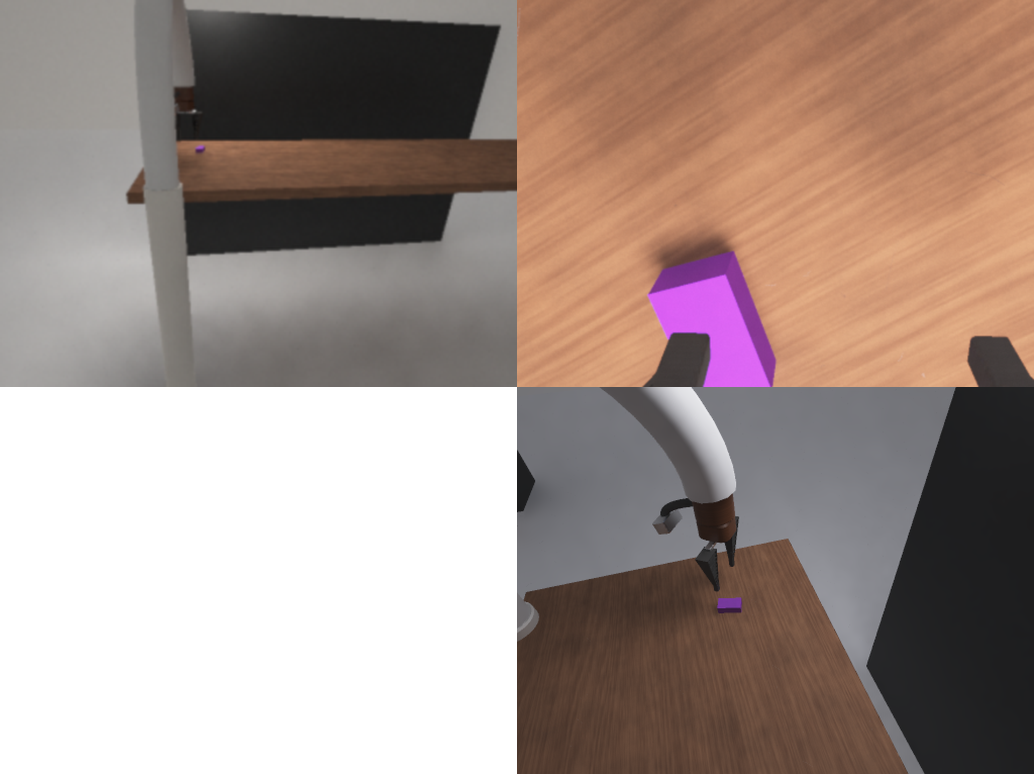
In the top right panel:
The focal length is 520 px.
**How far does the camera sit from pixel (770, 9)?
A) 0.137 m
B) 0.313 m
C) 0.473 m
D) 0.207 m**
A) 0.137 m

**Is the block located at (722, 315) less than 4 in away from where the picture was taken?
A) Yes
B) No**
B) No

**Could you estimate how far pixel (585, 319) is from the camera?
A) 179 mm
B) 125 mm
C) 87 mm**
A) 179 mm

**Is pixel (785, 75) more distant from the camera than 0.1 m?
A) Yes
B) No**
A) Yes

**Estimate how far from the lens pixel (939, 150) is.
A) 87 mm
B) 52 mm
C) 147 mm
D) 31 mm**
C) 147 mm

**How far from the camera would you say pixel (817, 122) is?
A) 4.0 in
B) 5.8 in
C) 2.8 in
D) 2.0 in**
B) 5.8 in

